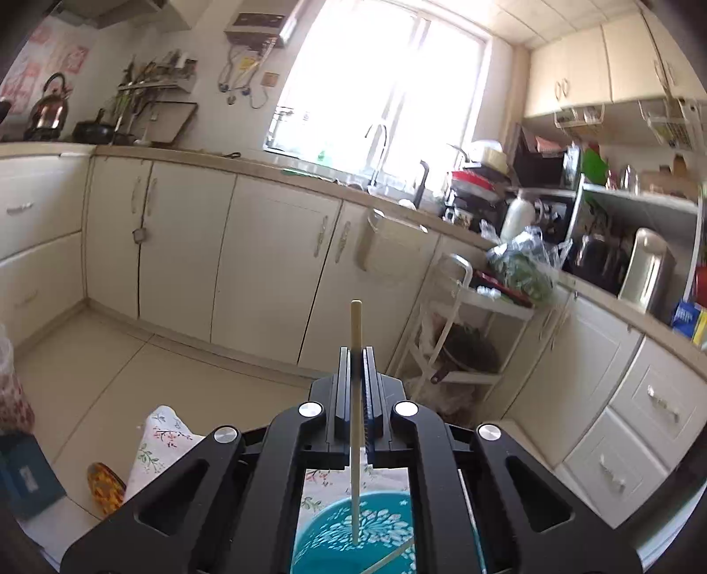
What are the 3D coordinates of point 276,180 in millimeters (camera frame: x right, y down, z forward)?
(-246, -347, 822)

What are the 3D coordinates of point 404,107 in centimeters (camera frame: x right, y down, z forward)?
(31.2, -104.1, 131.2)

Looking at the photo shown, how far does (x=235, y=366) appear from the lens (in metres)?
1.018

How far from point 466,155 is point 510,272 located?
83.1 cm

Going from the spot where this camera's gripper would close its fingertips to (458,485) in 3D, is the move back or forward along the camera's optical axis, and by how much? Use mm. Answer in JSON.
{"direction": "back", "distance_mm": 82}

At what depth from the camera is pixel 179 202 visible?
79.0cm

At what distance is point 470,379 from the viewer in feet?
2.813

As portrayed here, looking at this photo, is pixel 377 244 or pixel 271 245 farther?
pixel 271 245

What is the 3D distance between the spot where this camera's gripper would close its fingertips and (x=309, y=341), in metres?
0.934

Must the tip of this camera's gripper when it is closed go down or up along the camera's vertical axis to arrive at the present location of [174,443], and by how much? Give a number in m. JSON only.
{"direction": "down", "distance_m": 0.159}

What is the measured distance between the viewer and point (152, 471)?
189 mm

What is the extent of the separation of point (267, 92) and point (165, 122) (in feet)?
1.907

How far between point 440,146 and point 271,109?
38.93 inches

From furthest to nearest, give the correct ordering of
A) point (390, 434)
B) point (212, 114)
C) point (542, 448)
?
1. point (212, 114)
2. point (542, 448)
3. point (390, 434)

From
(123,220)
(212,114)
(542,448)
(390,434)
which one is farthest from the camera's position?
(212,114)

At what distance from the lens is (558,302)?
72.1cm

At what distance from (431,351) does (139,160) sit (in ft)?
4.219

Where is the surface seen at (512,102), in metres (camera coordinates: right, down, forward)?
(1.014, -1.158, 1.186)

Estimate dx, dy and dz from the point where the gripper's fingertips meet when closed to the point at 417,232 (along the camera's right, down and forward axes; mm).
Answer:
(199, -197, 658)

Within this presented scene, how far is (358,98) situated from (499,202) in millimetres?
949

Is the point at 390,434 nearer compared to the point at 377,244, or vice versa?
the point at 390,434

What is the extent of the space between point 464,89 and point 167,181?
172.2cm

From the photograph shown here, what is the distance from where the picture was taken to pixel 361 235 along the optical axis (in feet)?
2.952

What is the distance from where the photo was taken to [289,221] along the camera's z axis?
0.873 meters

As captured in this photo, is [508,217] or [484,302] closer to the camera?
[484,302]

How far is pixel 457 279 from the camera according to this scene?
79.2cm

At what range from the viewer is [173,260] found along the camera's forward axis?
85.7 centimetres
